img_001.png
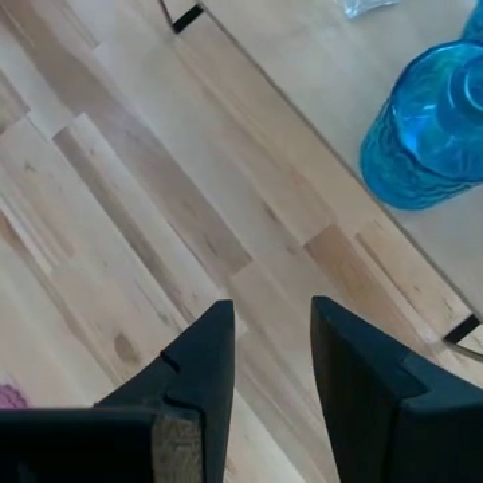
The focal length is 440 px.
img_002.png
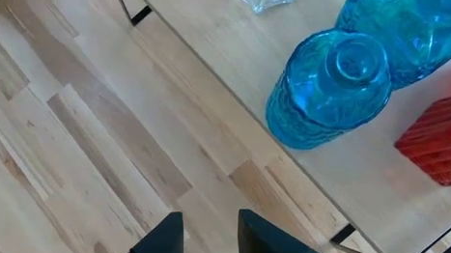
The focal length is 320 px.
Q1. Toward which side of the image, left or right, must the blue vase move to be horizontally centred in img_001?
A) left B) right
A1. A

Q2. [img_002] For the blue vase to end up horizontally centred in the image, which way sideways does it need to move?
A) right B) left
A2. B

